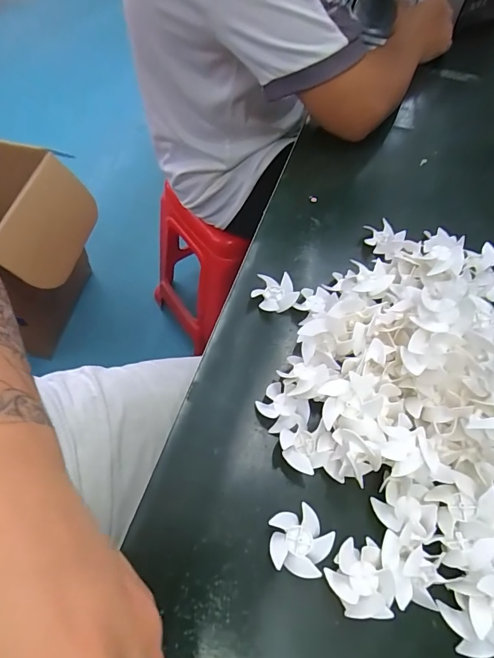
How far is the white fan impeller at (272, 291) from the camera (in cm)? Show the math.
Opposite edges: (250, 294), (299, 294)
Actual span: about 4.6 cm
Span in pixels = 299 - 250 = 49 px
Focal length: about 400 px
Distance from the camera = focal length * actual span / span in pixels = 400 * 4.6 / 49 = 37.6 cm
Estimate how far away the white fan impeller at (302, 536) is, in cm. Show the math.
Opposite edges: (303, 502), (303, 578)
Actual span: about 5.2 cm
Span in pixels = 578 - 502 = 76 px
Distance from the camera = focal length * actual span / span in pixels = 400 * 5.2 / 76 = 27.4 cm
